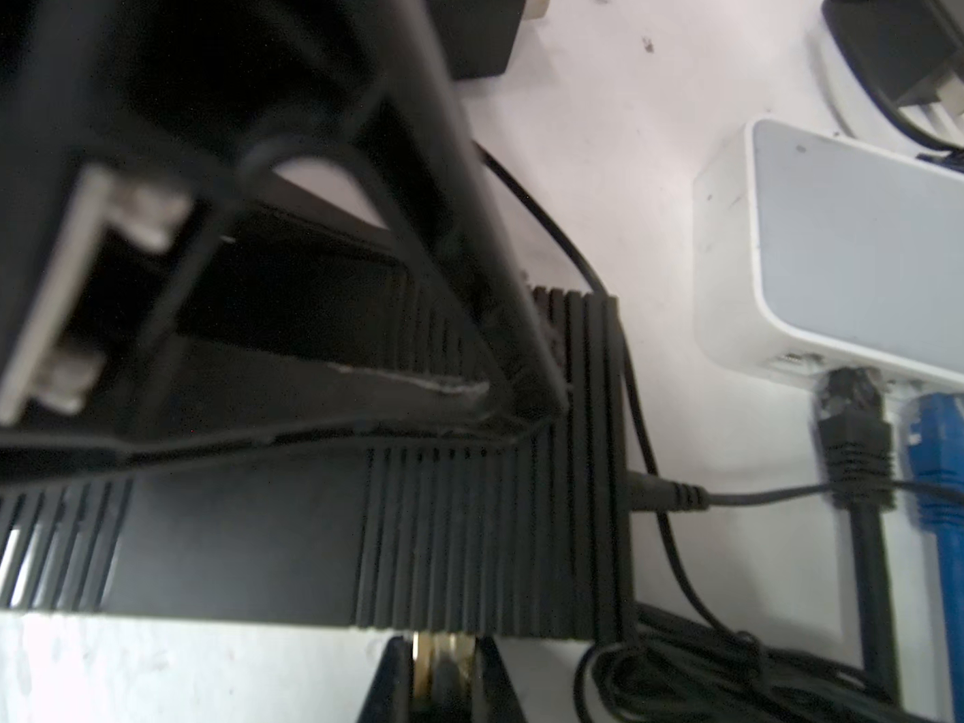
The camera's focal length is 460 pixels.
- How far do I need to slide sideways to line up with the switch at (354, 531)?
- 14 millimetres to the left.
- how far the plug at (443, 660) from gripper fingers
- 14 millimetres.
- Along the gripper's own up/down axis, how far is the switch at (354, 531) from the gripper's pointing line?
A. 32 millimetres down
B. 32 millimetres up
- B. 32 millimetres up
